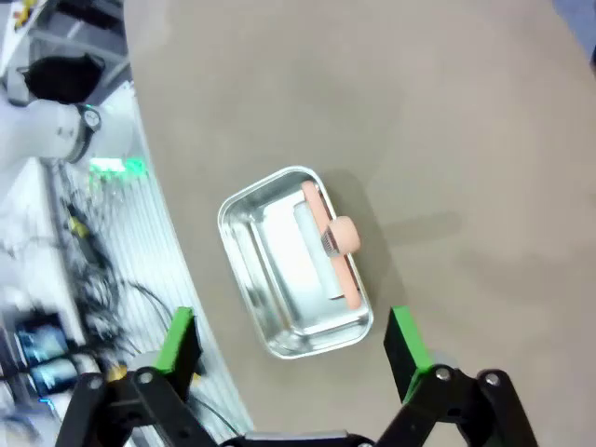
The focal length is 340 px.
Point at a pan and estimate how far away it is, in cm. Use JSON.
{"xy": [237, 209], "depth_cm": 38.2}
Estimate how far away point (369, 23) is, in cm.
34.4
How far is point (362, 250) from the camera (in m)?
0.368
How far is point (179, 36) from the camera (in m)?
0.448
